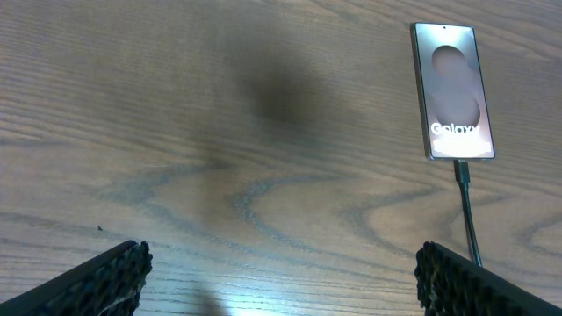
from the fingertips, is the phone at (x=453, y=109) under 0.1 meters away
No
